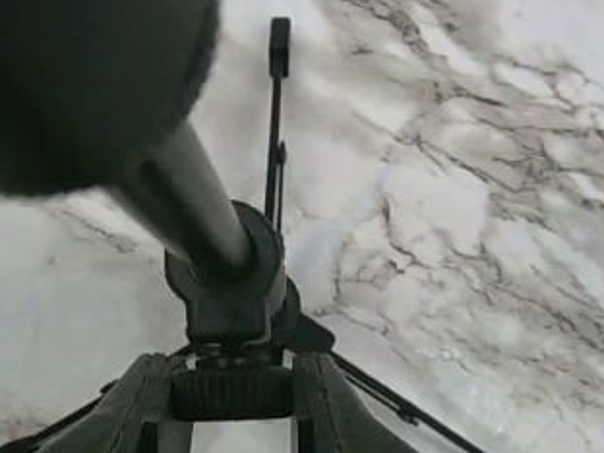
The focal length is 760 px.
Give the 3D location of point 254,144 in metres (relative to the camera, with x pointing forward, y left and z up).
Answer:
(0.292, 0.018, 0.031)

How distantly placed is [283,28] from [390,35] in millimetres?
42

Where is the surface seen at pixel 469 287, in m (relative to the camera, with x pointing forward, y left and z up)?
(0.285, -0.062, -0.023)

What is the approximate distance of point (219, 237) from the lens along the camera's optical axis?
0.107m

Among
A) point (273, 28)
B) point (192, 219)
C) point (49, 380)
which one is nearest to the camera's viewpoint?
point (192, 219)

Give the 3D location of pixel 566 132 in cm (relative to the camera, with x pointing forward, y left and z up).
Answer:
(29.7, -10.1, 3.6)

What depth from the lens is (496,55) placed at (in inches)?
11.89

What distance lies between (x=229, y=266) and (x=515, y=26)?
8.86 inches

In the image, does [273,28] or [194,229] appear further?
[273,28]

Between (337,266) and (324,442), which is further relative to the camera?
(337,266)

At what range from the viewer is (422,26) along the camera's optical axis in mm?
303

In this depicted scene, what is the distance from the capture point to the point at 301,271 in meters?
0.284

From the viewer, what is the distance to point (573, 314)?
285mm

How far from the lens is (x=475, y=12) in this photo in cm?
30.5

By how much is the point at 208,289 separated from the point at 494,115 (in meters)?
0.203

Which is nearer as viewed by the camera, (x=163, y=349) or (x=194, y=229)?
(x=194, y=229)

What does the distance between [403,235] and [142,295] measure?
10.0cm

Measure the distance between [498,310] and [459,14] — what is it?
0.382 feet

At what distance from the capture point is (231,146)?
0.956 ft

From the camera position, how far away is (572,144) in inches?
11.68

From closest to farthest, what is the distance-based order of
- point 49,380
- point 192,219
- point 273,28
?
point 192,219, point 49,380, point 273,28

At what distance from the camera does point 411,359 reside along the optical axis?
0.279 metres

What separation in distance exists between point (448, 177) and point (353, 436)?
206 millimetres
